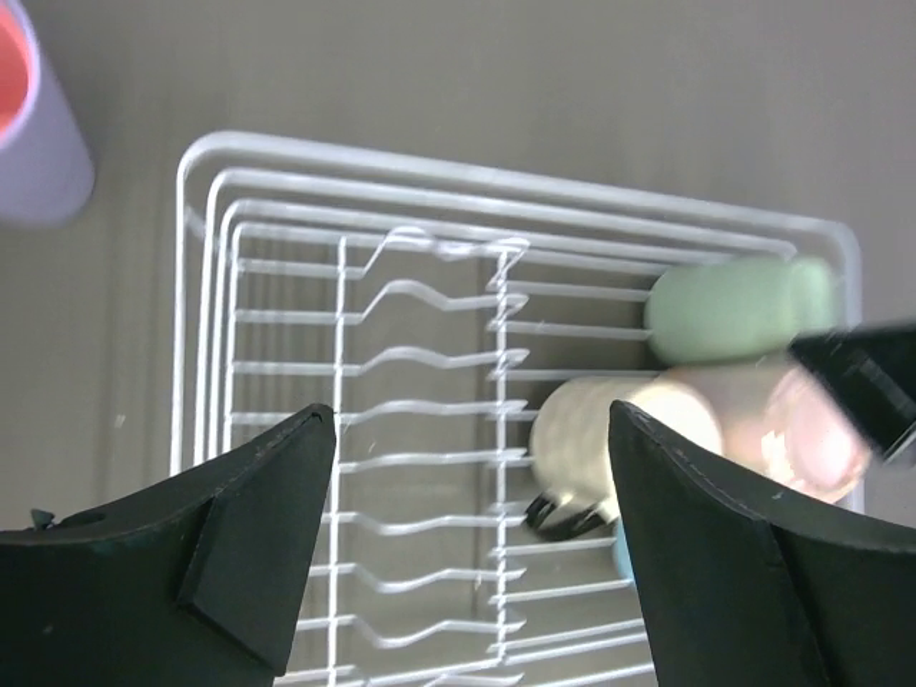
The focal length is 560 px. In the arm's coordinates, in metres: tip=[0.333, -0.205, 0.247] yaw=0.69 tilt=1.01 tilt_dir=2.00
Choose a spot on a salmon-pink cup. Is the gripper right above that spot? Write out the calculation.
Salmon-pink cup: pixel (46, 165)
Spot straight below the gripper: (341, 405)
Error right in the picture: about -0.142 m
Error up in the picture: about 0.106 m
Picture right, in the arm's axes = (cos(yaw), sin(yaw)) = (cos(0.69), sin(0.69)) = (0.771, 0.637)
Picture up, in the arm's axes = (-sin(yaw), cos(yaw)) = (-0.637, 0.771)
Move = error right * picture right + error up * picture up = -0.142 * (0.771, 0.637) + 0.106 * (-0.637, 0.771) = (-0.177, -0.009) m
Target = tip + move = (0.333, -0.205) + (-0.177, -0.009) = (0.156, -0.214) m
Length of the move = sqrt((-0.177)^2 + (-0.009)^2) = 0.177 m
Lined up (within 0.02 m)? 0.177 >= 0.02, so no
